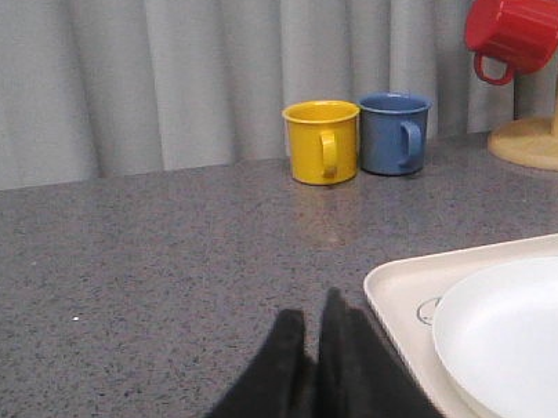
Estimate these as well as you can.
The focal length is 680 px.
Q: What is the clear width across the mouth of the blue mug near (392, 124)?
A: 69 millimetres
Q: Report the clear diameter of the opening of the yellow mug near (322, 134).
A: 68 millimetres
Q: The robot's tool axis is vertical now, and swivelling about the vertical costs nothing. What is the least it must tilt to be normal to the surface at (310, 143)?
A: 84°
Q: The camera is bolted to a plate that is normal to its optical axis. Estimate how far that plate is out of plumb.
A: 23°
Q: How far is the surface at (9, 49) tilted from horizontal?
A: 89°
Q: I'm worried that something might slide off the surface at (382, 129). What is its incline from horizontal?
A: 88°
